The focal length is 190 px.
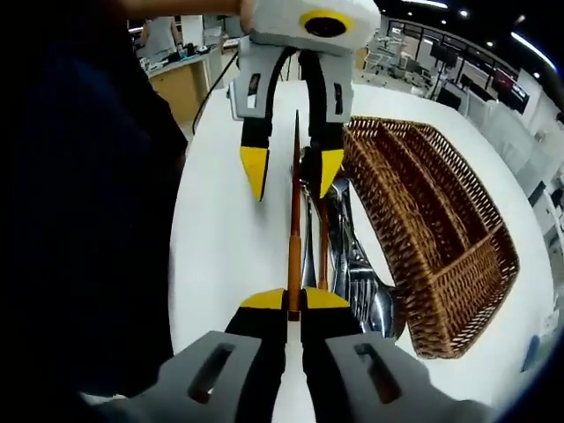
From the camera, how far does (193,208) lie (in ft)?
0.71

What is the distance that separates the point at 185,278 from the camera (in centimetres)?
16.6

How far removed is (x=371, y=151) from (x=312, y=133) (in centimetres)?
18.2

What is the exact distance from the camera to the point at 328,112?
0.429 ft

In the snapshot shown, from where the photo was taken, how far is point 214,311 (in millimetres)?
150

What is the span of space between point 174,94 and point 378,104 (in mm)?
1930

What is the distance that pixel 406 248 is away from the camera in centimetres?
15.6

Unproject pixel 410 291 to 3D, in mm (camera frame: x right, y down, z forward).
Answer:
(120, 88, 148)

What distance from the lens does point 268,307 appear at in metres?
0.08

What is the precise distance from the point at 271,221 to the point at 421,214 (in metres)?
0.21

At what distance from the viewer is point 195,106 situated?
1.57 metres

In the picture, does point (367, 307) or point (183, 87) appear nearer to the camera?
point (367, 307)

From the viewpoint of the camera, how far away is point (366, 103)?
0.42 metres

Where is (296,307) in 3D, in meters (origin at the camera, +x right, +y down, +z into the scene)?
(0.003, 0.067, 0.111)

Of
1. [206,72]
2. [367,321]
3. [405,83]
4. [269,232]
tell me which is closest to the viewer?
[367,321]

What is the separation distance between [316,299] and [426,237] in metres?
0.19

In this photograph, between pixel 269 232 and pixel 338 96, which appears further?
pixel 269 232
